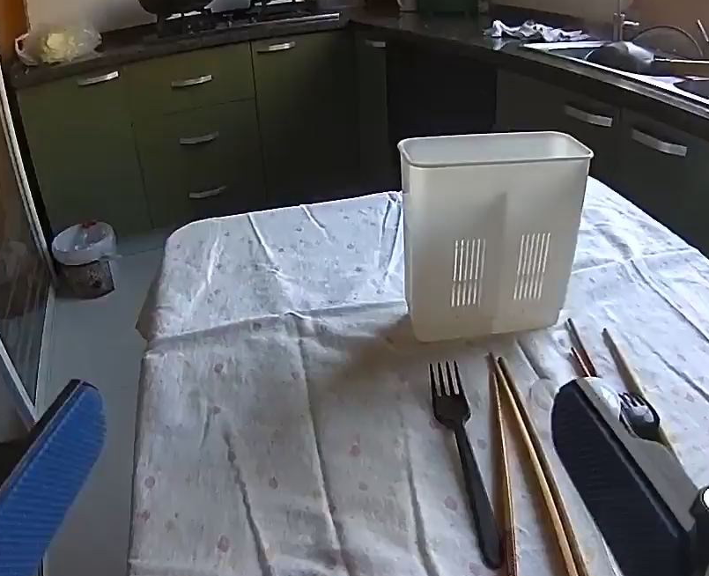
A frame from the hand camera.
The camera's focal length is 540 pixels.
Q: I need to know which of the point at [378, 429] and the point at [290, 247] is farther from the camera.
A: point at [290, 247]
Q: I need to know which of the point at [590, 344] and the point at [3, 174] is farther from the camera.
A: point at [3, 174]
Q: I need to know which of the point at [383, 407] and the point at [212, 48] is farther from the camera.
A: point at [212, 48]
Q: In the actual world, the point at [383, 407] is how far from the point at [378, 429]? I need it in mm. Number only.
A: 22
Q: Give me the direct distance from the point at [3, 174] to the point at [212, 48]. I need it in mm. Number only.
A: 839
